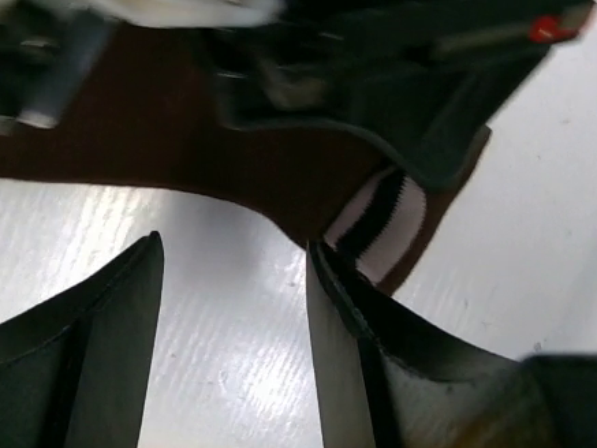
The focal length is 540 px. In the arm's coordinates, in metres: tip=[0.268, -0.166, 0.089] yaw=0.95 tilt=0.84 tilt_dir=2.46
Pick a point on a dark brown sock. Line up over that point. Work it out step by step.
Dark brown sock: at (140, 127)
Going straight down, the gripper lands at: (231, 218)
Gap right in the image ≈ -0.038 m
Gap up in the image ≈ 0.038 m
Image right, in the arm's axes = (cos(yaw), sin(yaw)) = (cos(0.95), sin(0.95)) = (0.582, 0.813)
Image up, in the arm's axes = (-sin(yaw), cos(yaw)) = (-0.813, 0.582)
Move = gap right · image right + gap up · image up = -0.038 · (0.582, 0.813) + 0.038 · (-0.813, 0.582) = (-0.053, -0.009) m
Goal = tip + move = (0.268, -0.166) + (-0.053, -0.009) = (0.215, -0.175) m
Length of the move = √((-0.053)² + (-0.009)²) = 0.054 m
Lined up already (within 0.02 m)? 0.054 ≥ 0.02, so no
